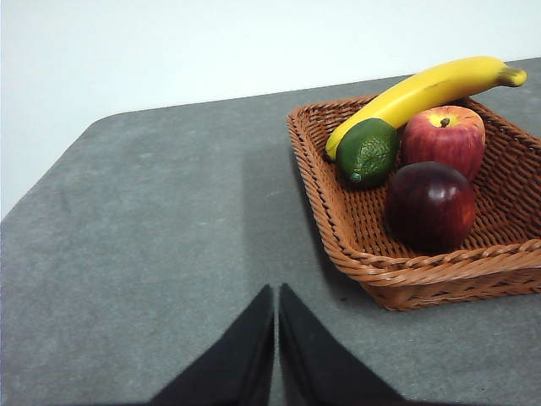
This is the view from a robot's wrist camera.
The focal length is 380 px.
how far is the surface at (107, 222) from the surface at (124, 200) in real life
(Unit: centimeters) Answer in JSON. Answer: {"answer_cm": 4.0}
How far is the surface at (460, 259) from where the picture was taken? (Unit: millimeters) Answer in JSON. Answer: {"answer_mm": 209}
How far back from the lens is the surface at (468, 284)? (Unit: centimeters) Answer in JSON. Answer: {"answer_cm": 23.1}
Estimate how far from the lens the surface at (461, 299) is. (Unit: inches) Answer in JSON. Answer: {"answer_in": 9.7}
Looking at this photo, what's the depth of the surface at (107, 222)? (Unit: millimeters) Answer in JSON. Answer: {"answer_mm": 394}
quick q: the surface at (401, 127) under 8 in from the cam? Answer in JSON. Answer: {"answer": false}
